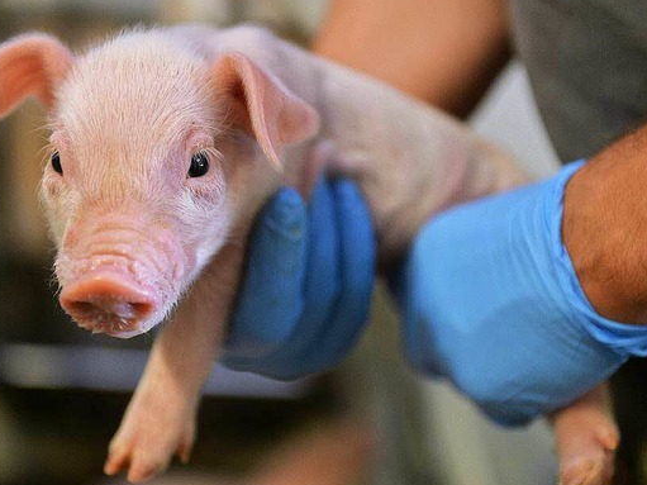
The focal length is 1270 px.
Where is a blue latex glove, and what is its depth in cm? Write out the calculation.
Location: (509, 307)
Endpoints: (433, 218), (583, 393)
Size in pixels = √((583 − 433)² + (393 − 218)²) = 230 px
True size ≈ 9.5 cm
Depth = focal length × true size ÷ size in pixels = 1270 × 9.5 ÷ 230 = 52.5 cm
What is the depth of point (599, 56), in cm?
51.8
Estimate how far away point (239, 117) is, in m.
0.490
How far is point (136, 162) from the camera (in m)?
0.433
